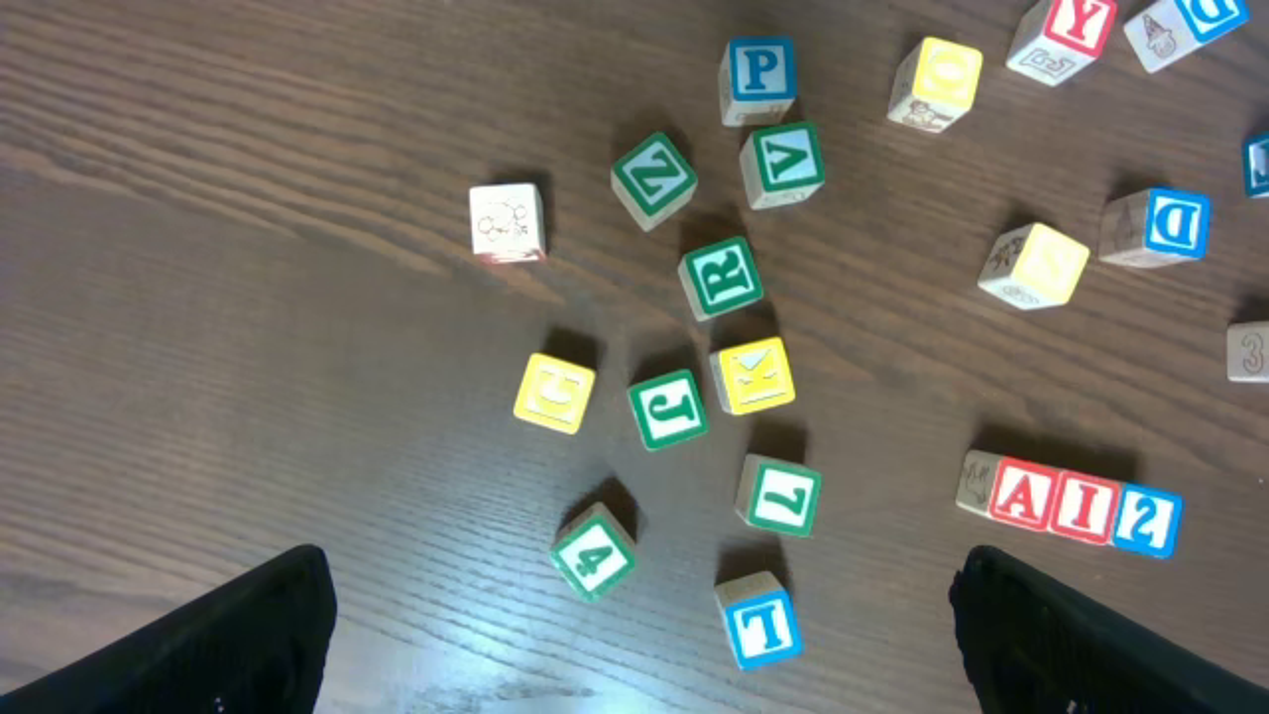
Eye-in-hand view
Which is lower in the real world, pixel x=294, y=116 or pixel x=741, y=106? It's pixel x=294, y=116.
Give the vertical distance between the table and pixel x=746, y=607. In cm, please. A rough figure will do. It's 3 centimeters up.
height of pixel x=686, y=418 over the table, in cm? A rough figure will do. Its height is 3 centimeters.
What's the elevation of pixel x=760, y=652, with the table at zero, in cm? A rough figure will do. It's 3 centimeters up.
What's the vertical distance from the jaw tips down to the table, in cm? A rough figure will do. The drop is 22 centimeters.
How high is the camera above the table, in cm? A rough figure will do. It's 32 centimeters up.
